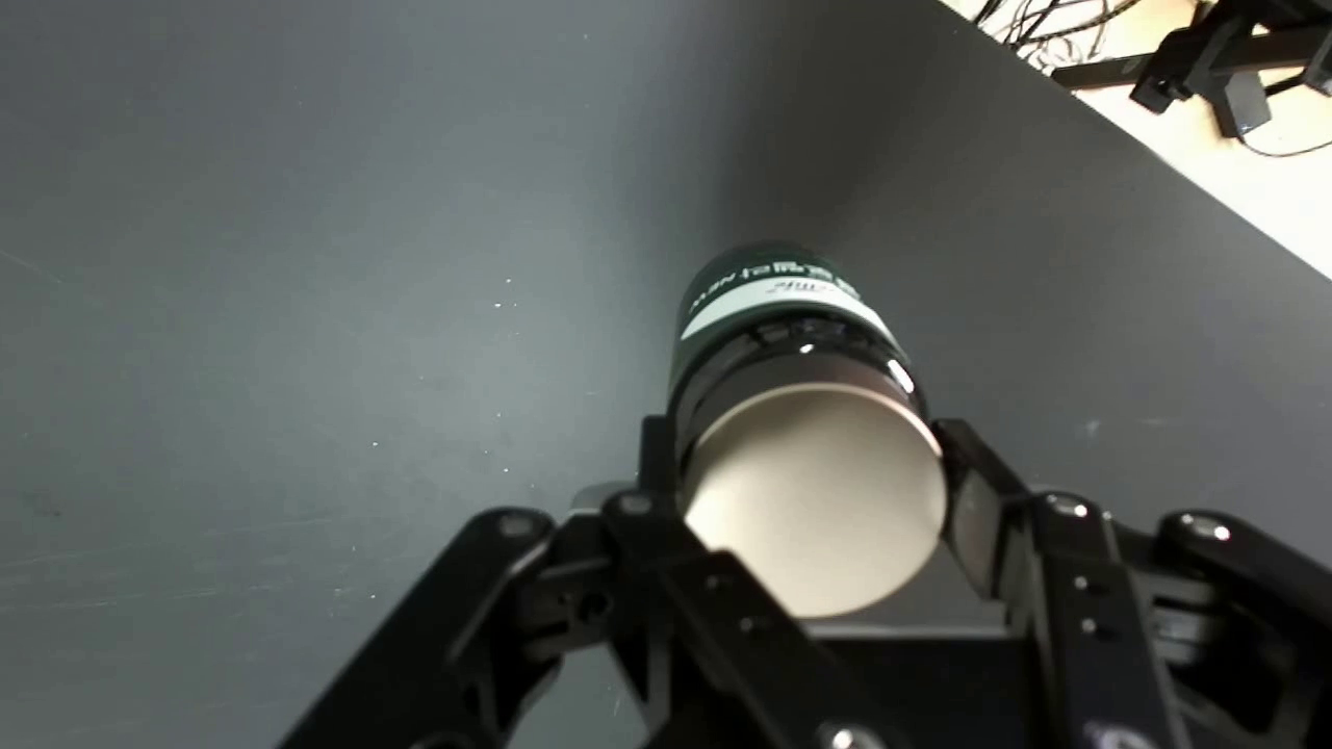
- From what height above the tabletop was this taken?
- 355 millimetres
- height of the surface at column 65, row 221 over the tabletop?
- 0 millimetres
